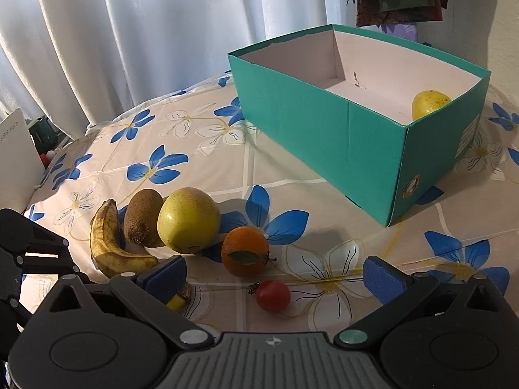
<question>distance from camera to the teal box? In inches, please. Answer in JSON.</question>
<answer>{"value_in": 7.3}</answer>
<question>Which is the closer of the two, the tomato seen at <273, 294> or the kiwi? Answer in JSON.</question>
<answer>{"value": "tomato"}</answer>
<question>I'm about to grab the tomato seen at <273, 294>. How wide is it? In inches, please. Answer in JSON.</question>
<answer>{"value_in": 1.0}</answer>
